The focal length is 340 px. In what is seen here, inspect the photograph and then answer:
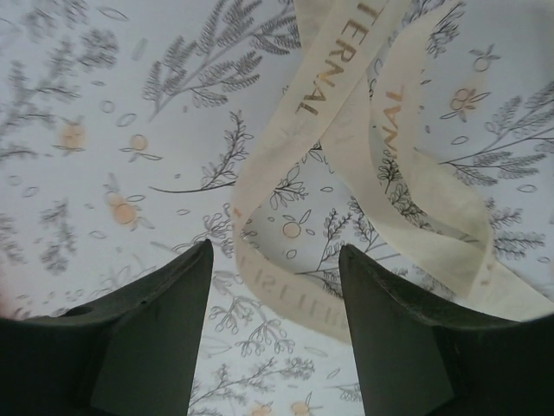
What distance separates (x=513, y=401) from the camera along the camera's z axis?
0.045 metres

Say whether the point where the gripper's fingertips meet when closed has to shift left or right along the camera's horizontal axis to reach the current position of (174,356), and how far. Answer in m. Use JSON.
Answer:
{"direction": "left", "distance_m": 0.028}

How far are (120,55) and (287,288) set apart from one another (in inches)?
5.63

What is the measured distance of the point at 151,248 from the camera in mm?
193

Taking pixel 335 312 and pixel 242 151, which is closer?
pixel 242 151

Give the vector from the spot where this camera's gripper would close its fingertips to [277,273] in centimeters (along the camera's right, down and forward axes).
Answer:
(0.1, 1.7, 3.5)

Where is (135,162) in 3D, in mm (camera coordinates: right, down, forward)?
(-75, -23, 177)

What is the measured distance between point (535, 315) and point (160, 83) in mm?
215

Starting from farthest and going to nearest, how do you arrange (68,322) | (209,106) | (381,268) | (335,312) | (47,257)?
(47,257) → (335,312) → (209,106) → (381,268) → (68,322)

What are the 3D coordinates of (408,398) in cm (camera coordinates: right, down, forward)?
(2.8, 4.2, 7.3)

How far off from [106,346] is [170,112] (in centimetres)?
12.9

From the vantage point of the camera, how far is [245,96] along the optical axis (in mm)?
156

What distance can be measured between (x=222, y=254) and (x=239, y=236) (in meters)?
0.016

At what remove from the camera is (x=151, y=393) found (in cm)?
8.0

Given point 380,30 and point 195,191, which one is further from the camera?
point 195,191

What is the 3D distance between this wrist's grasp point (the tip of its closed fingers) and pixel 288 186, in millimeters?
35

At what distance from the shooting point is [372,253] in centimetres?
17.1

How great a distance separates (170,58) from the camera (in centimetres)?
15.6

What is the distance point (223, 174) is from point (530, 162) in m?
0.138

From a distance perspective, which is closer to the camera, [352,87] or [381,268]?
[381,268]

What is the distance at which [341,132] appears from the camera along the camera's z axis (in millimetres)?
154

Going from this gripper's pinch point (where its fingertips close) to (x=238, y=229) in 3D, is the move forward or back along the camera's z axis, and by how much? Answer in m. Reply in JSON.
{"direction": "forward", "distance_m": 0.028}

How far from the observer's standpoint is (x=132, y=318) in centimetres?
7.0

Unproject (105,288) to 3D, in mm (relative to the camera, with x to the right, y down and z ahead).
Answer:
(-107, 50, 209)

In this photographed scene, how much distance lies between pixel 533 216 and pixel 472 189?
0.099ft

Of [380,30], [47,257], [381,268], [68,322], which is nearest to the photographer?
[68,322]

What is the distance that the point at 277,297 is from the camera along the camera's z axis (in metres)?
0.189
